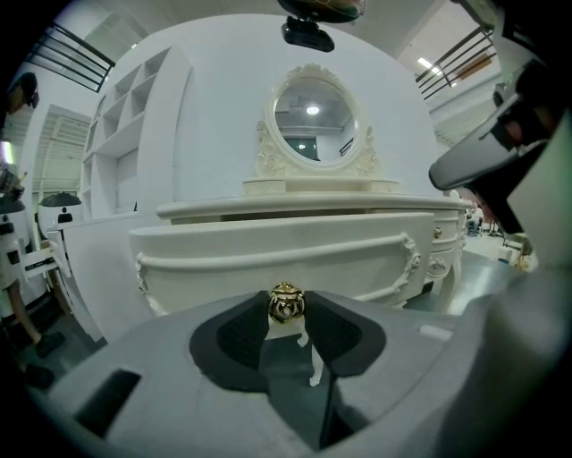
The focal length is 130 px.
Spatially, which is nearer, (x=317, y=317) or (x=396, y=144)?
(x=317, y=317)

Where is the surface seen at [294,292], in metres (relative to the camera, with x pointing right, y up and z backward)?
(0.006, -0.053, -0.105)

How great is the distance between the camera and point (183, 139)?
57.1 cm

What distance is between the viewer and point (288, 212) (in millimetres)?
243

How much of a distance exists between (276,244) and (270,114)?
717mm

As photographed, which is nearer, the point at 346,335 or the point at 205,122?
the point at 346,335

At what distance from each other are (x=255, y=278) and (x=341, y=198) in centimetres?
20.8

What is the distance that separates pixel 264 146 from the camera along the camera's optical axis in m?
0.57

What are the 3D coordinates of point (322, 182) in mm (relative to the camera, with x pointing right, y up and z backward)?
(151, 197, -550)

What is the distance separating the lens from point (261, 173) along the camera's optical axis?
1.954 ft

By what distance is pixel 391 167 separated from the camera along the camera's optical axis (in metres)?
0.61

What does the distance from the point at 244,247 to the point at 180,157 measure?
0.83 m

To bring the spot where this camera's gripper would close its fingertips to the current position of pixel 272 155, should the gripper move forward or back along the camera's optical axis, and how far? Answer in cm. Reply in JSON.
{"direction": "forward", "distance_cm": 47.2}

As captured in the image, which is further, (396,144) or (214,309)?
(396,144)

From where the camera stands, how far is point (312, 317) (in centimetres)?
9.2

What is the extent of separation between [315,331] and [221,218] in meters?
0.23

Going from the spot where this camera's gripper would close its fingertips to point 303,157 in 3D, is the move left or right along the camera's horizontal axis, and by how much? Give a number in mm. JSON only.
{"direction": "right", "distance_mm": 70}

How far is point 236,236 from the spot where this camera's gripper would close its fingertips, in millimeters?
73

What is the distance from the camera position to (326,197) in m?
0.24

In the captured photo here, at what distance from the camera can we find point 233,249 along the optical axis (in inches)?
4.79

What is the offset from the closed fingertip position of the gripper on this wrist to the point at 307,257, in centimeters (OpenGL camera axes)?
(1.2, 2.6, -1.8)

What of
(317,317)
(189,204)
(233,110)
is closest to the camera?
(317,317)

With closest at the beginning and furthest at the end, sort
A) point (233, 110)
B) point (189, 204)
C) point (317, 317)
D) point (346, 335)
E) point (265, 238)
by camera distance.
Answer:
point (346, 335), point (317, 317), point (265, 238), point (189, 204), point (233, 110)

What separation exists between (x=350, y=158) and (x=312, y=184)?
0.888 feet

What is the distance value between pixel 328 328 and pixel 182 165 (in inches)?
35.48

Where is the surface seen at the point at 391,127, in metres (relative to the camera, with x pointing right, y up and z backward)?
(0.620, 0.604, -0.568)

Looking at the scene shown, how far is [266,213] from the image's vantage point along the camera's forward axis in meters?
0.24
